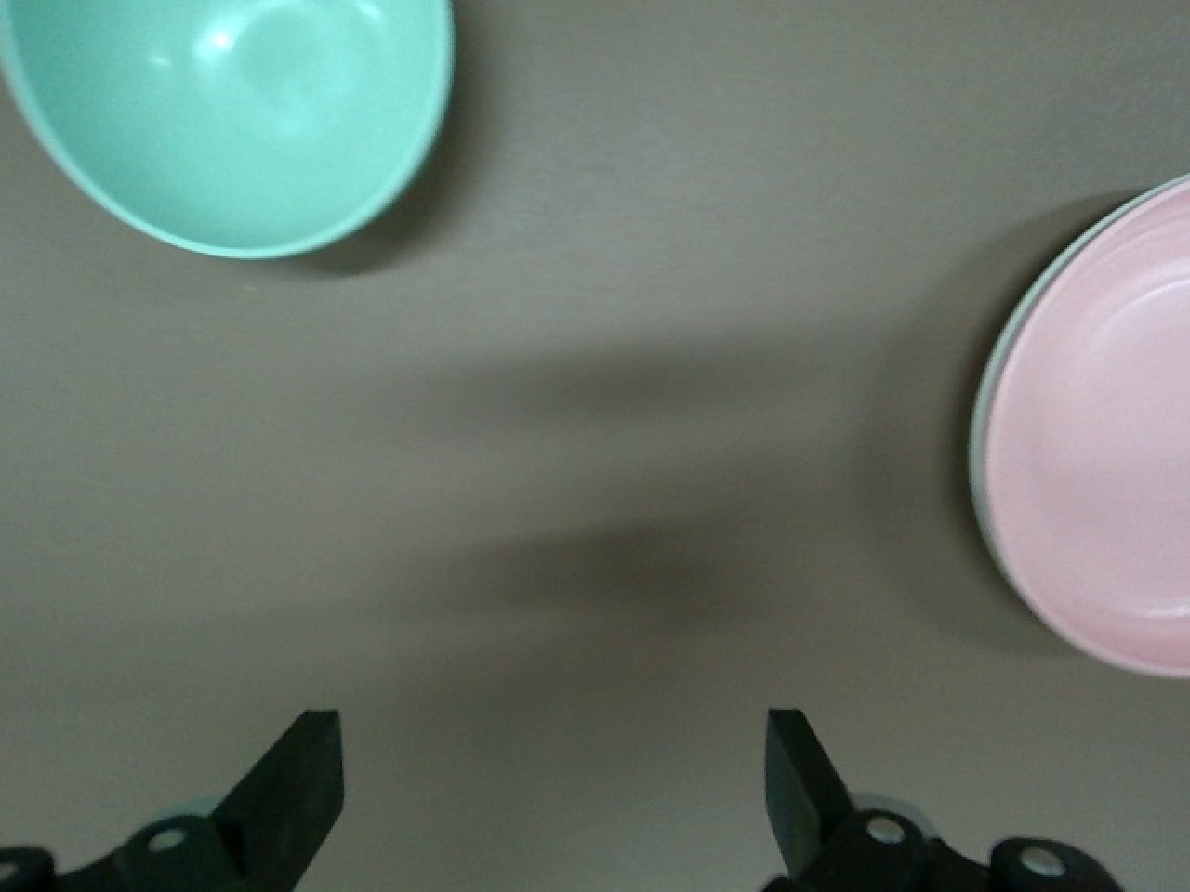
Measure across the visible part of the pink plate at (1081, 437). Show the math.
Actual size ~ 16.2 cm
Edges: (1080, 242), (1080, 647)
Size in the image = 647 - 242 = 405 px
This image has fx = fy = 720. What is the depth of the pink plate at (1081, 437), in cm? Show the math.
Distance from the camera = focal length * actual size / size in the image = 720 * 16.2 / 405 = 28.8 cm
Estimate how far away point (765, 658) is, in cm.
32.6
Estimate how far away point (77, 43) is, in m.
0.232
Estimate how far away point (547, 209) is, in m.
0.279
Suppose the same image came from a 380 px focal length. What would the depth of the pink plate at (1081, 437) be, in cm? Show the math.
Distance from the camera = focal length * actual size / size in the image = 380 * 16.2 / 405 = 15.2 cm
